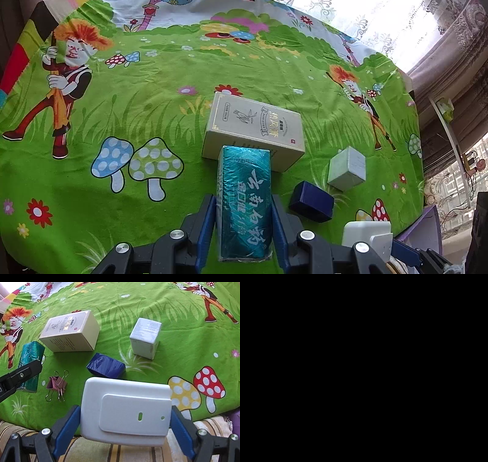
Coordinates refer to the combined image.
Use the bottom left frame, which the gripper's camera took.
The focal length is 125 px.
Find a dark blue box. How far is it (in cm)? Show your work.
Location: (105, 367)
Opposite edges: (89, 361), (122, 374)
Size in pixels = √((122 - 89)² + (374 - 361)²) = 35 px
Physical size ≈ 5.0 cm
Depth = focal length × physical size / size in pixels = 125 × 5.0 / 35 = 17.9 cm
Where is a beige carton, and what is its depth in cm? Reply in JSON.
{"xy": [71, 332], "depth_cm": 16.8}
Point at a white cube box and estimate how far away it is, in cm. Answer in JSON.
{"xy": [146, 338], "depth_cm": 15.2}
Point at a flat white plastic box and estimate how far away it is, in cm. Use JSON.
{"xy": [126, 410], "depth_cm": 10.2}
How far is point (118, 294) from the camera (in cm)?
26.6
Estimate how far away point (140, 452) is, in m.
0.11
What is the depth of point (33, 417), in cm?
17.9
